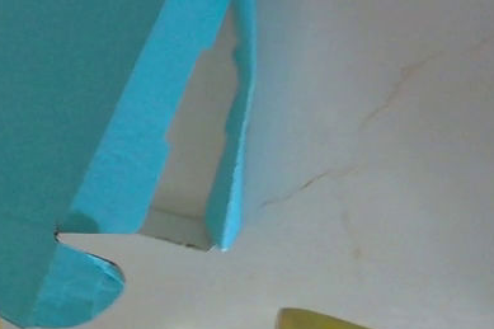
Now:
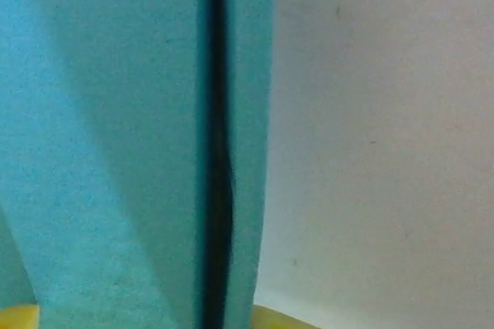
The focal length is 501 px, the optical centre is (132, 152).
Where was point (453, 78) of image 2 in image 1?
out of view
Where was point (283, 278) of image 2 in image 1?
[283, 14]
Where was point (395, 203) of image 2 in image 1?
out of view
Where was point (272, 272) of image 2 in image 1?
[277, 13]
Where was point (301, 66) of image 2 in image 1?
out of view
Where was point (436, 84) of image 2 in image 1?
out of view
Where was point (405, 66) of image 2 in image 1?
out of view
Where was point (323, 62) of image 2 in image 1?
out of view
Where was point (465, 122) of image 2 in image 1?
out of view
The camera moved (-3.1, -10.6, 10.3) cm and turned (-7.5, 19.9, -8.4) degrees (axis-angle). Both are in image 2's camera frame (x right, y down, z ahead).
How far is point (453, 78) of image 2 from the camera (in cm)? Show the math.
Match in image 1: out of view, so can't triangulate
Depth by eye ≈ 8.5 cm
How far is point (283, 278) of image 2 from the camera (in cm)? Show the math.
Match in image 1: (283, 14)
Lens distortion: small
Without the rotation = (283, 14) rotated by (7.5, -19.9, 8.4) degrees = (131, -40)
Disparity in y = -40 − 278 = -318 px
Pixels from centre = -40 − 152 = -192 px
Depth = (focal length × move down − pixels from centre × move ahead) / disparity = (501 × (-10.6) − (-192) × 10.3) / (-318) = (-5310.6 − (-1977.6)) / (-318) = -3333 / (-318) = 10.5 cm
